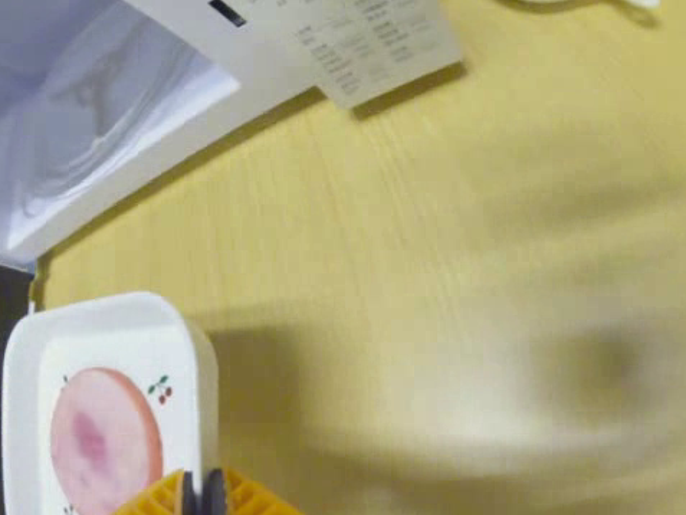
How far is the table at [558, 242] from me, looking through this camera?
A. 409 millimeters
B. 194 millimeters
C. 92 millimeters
B.
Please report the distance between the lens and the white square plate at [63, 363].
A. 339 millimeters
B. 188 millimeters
B.
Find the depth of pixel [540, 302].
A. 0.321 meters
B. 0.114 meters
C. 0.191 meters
C.
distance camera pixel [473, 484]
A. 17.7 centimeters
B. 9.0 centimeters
A.
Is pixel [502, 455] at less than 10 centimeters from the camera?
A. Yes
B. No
B.
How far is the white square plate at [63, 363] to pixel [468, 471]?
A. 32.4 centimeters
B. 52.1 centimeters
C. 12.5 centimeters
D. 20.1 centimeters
D.
